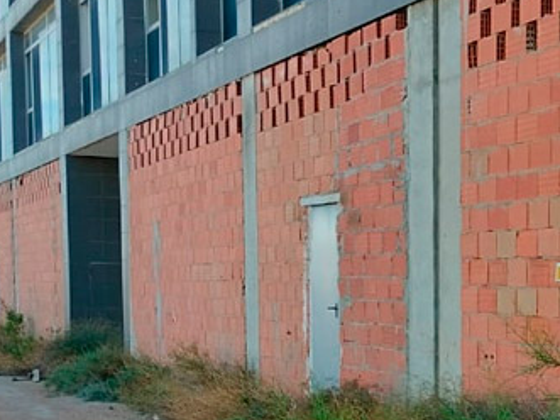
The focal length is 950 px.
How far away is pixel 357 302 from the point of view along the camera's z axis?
8.72m

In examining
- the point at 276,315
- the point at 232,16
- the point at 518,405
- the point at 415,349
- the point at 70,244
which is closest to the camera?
the point at 518,405

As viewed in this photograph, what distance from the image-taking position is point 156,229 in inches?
550

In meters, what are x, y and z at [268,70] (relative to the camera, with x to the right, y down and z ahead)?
(-0.12, -1.54, 10.59)

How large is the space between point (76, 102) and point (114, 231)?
2.73 metres

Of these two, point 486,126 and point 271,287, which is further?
point 271,287

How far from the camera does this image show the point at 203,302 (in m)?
12.2

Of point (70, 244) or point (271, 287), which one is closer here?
point (271, 287)

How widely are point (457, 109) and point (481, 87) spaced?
1.08 ft

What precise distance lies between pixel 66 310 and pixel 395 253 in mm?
10749

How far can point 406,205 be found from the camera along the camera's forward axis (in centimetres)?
800

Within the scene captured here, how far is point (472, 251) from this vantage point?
7.17 meters

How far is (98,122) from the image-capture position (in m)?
16.4

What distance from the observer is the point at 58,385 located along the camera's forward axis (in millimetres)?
13474

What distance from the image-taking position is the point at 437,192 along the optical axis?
758 centimetres

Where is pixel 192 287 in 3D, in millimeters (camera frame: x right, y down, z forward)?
(-1162, 1027, 12621)

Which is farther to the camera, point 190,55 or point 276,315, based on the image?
point 190,55

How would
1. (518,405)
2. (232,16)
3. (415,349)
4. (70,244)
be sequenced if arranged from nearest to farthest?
(518,405)
(415,349)
(232,16)
(70,244)

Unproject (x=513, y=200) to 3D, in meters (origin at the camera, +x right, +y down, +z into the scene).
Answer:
(1.67, -0.07, 6.71)

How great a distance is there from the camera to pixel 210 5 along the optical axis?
1254 centimetres

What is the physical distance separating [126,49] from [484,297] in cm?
974

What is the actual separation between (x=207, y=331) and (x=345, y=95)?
434 cm

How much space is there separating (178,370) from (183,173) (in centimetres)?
279
